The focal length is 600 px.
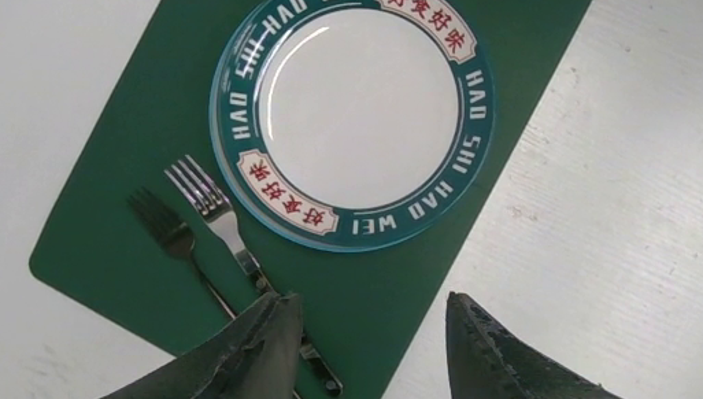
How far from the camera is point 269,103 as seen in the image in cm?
45.6

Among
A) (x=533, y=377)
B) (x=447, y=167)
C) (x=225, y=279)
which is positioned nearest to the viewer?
(x=533, y=377)

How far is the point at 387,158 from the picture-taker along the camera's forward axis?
1.465 feet

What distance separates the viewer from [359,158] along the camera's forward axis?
1.473 ft

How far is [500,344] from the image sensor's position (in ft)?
0.34

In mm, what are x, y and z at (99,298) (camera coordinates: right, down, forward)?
(-201, 79, 477)

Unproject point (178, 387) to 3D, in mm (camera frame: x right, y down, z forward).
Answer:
(-25, 27, 84)

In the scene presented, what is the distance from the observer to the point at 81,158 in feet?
1.59

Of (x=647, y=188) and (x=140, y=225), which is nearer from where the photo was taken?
(x=647, y=188)

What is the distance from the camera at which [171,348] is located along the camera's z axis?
46.8 centimetres

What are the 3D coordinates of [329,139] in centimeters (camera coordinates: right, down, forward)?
(-1.6, -4.5, 45.2)

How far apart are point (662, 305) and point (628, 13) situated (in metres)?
0.22

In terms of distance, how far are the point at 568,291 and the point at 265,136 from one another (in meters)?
0.26

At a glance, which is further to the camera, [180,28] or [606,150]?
[180,28]

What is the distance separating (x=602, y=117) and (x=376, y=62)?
176mm

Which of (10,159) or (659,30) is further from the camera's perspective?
(10,159)

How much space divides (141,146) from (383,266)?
0.21m

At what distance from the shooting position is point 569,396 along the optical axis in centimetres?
8.0

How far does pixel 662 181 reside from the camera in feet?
1.44

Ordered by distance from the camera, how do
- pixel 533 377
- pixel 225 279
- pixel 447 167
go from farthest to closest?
pixel 225 279
pixel 447 167
pixel 533 377

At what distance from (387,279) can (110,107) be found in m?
0.26

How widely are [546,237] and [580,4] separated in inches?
7.05

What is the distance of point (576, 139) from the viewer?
1.466 ft
